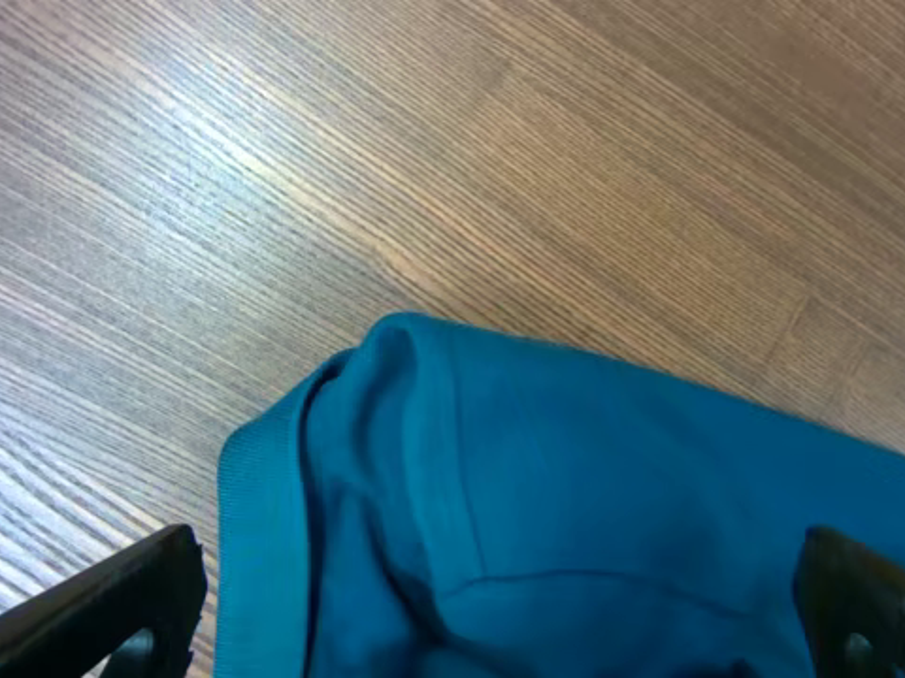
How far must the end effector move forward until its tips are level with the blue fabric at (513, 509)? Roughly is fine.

About 11cm

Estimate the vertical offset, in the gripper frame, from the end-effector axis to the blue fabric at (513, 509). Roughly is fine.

Down 9cm

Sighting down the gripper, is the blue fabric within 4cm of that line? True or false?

False

